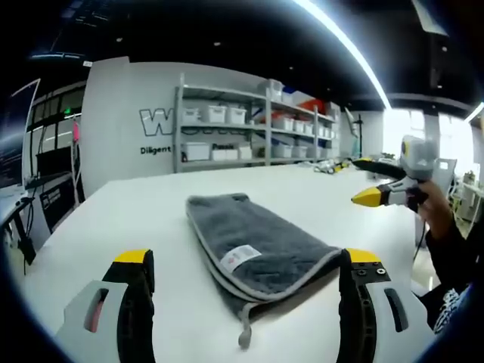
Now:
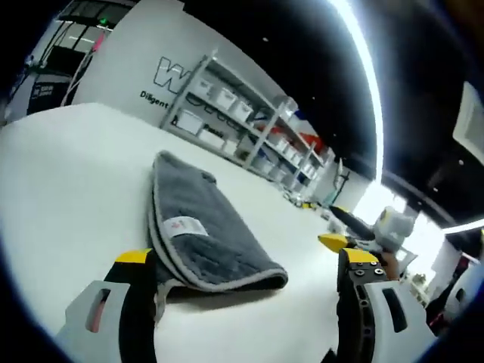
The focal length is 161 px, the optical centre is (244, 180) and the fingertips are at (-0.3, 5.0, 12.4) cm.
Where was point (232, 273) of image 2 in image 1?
[293, 275]
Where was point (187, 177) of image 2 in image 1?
[221, 209]
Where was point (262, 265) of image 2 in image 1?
[316, 255]
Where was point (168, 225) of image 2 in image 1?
[225, 263]
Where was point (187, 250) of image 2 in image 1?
[249, 275]
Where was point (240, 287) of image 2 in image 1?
[305, 283]
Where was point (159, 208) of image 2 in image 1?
[211, 251]
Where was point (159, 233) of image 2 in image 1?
[222, 273]
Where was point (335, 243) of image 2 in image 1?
[369, 199]
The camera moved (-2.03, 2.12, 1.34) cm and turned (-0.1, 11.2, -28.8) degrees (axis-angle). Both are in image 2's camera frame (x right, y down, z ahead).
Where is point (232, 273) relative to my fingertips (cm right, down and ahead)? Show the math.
Same point in image 1: (293, 275)
Lens distortion: noticeable, but triangulation still works here
Corrected for the turn = (293, 275) rotated by (0.1, -11.2, 28.8) degrees = (211, 278)
Parallax in x = 211 - 232 = -21 px
Pixels from centre = 211 - 244 = -33 px
Depth = (focal length · move right - pixels from centre · move ahead) / parallax = (161 · (-2.03) - (-33) · 1.34) / (-21) = (-326.83 - (-44.22)) / (-21) = -282.61 / (-21) = 13.5 cm
Right of the camera ≈ -1.1 cm
Down from the camera ≈ 8.9 cm
Offset = (right, down, depth) - fingertips = (-1.1, 8.9, 13.5) - (-0.3, 5.0, 12.4) = (-0.8, 3.9, 1.1) cm
Would the fingertips close on that exact spot? no
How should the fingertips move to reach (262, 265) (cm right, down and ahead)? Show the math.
Same point in image 1: (316, 255)
Lens distortion: too large to triangulate
Depth ≈ 17.1 cm
Right of the camera ≈ 2.1 cm
Down from the camera ≈ 10.0 cm
Offset = (right, down, depth) - fingertips = (2.1, 10.0, 17.1) - (-0.3, 5.0, 12.4) = (2.4, 5.0, 4.7) cm
Would the fingertips close on that exact spot? no
